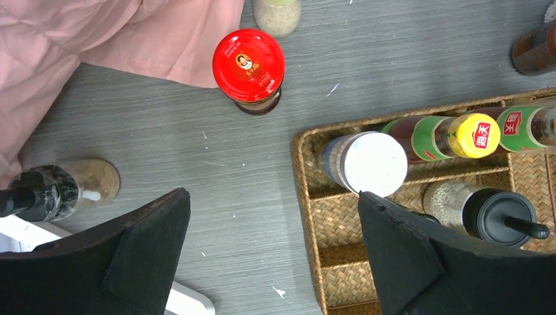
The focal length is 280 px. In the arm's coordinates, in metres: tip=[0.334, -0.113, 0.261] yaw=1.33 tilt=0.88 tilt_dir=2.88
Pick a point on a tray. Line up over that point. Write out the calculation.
Tray: pixel (522, 173)
Going straight down, the gripper lands at: (272, 174)
Offset right in the picture ≈ 0.353 m
Offset up in the picture ≈ 0.000 m
Picture right, in the arm's axes = (cos(yaw), sin(yaw)) = (cos(1.33), sin(1.33)) = (0.238, 0.971)
Picture up, in the arm's axes = (-sin(yaw), cos(yaw)) = (-0.971, 0.238)
Move = offset right × picture right + offset up × picture up = 0.353 × (0.238, 0.971) + 0.000 × (-0.971, 0.238) = (0.084, 0.343) m
Goal = tip + move = (0.334, -0.113) + (0.084, 0.343) = (0.418, 0.230) m
Distance to move = √(0.084² + 0.343²) = 0.353 m
Already lined up (within 0.02 m)? 0.353 ≥ 0.02, so no
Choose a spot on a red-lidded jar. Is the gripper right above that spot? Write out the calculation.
Red-lidded jar: pixel (248, 58)
Going straight down, the gripper lands at: (272, 174)
Offset right in the picture ≈ -0.022 m
Offset up in the picture ≈ 0.109 m
Picture right, in the arm's axes = (cos(yaw), sin(yaw)) = (cos(1.33), sin(1.33)) = (0.238, 0.971)
Picture up, in the arm's axes = (-sin(yaw), cos(yaw)) = (-0.971, 0.238)
Move = offset right × picture right + offset up × picture up = -0.022 × (0.238, 0.971) + 0.109 × (-0.971, 0.238) = (-0.111, 0.005) m
Goal = tip + move = (0.334, -0.113) + (-0.111, 0.005) = (0.223, -0.108) m
Distance to move = √((-0.111)² + 0.005²) = 0.111 m
Lined up (within 0.02 m)? 0.111 ≥ 0.02, so no
